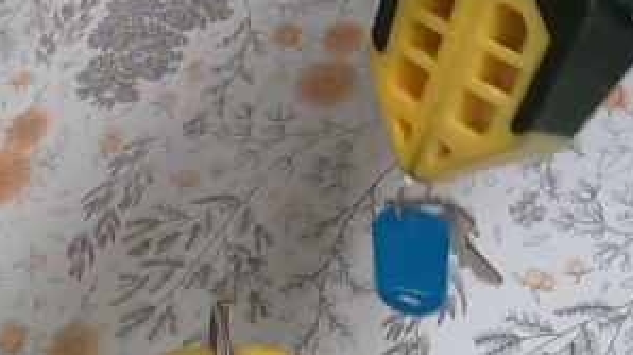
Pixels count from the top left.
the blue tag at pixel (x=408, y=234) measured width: 2.1 centimetres
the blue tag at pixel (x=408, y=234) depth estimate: 24.1 centimetres
